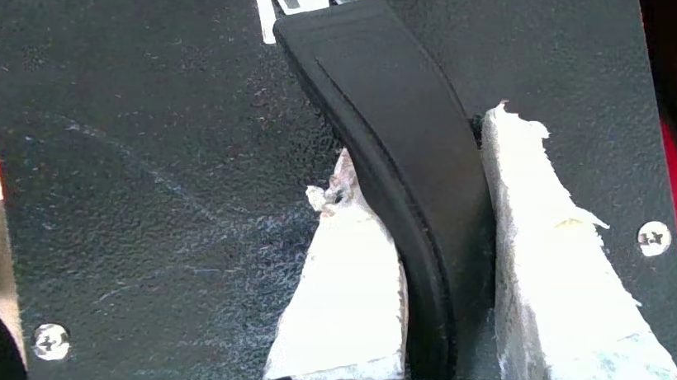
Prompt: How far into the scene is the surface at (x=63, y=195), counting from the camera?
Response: 143 mm

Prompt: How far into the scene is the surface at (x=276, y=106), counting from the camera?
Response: 142 mm

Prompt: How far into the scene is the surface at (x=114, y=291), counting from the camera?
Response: 142 mm

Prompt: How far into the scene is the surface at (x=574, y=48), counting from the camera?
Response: 145 mm

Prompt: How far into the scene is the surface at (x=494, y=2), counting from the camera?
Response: 144 mm

